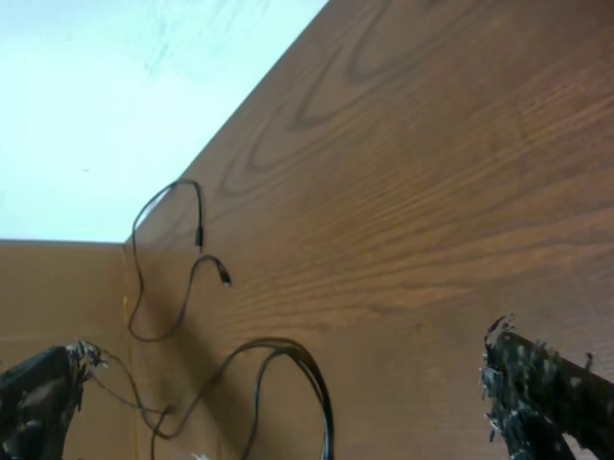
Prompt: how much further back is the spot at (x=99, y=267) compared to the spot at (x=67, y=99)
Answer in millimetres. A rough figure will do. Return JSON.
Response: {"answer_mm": 453}

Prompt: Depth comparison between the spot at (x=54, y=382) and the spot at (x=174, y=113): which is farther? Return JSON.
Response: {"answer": "spot at (x=174, y=113)"}

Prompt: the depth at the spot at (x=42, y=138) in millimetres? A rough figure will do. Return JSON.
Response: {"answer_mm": 585}

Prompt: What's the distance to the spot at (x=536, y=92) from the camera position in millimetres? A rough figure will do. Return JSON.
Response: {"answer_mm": 301}

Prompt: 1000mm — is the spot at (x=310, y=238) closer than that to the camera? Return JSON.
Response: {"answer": true}

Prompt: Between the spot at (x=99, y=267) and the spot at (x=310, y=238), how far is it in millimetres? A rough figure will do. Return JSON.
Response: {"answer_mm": 719}

